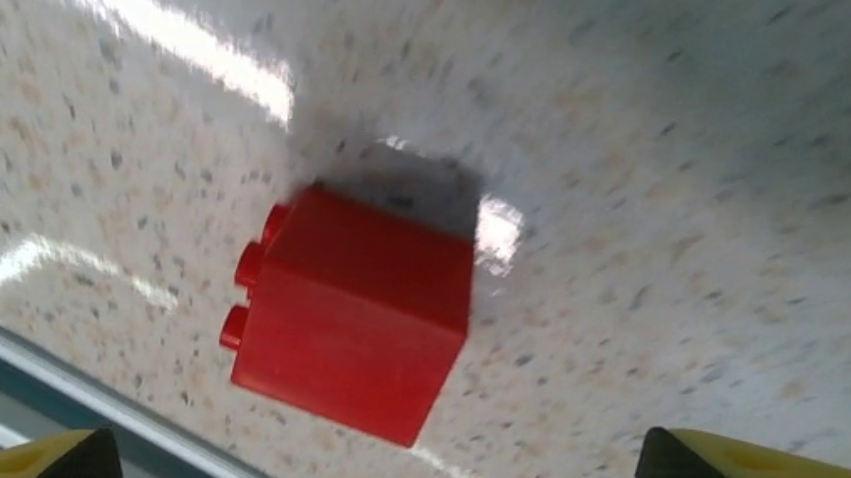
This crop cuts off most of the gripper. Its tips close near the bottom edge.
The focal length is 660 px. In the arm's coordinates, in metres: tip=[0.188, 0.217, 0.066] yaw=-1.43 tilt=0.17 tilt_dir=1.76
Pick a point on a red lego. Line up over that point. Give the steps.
Red lego: at (350, 333)
Going straight down, the gripper lands at: (403, 347)
Error right in the image ~ -0.009 m
Error up in the image ~ 0.001 m
Image right, in the arm's axes = (cos(yaw), sin(yaw)) = (cos(-1.43), sin(-1.43)) = (0.140, -0.990)
Image up, in the arm's axes = (-sin(yaw), cos(yaw)) = (0.990, 0.140)
Move = error right * image right + error up * image up = -0.009 * (0.140, -0.990) + 0.001 * (0.990, 0.140) = (0.000, 0.009) m
Goal = tip + move = (0.188, 0.217) + (0.000, 0.009) = (0.188, 0.226) m
Length of the move = sqrt(0.000**2 + 0.009**2) = 0.009 m
Lined up to begin with (within 0.02 m)? 0.009 < 0.02, so yes
